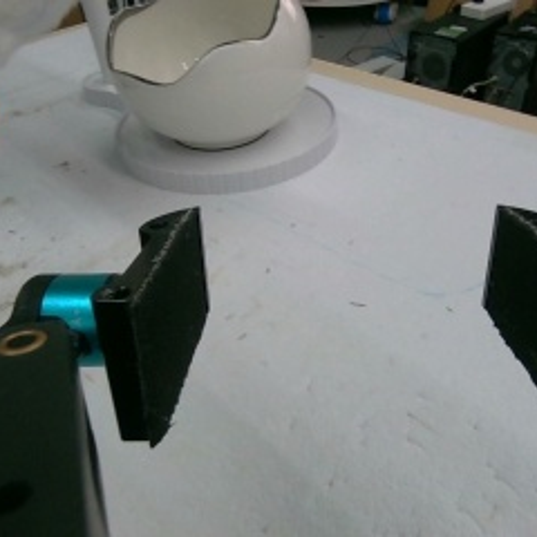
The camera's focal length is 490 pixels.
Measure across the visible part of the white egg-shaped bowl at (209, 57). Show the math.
Physical size ≈ 12.1 cm
Opposite edges: (112, 74), (307, 74)
Apparent size = 307 - 112 = 195 px
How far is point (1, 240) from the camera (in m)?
0.291
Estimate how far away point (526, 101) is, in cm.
156.0
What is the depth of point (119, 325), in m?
0.075
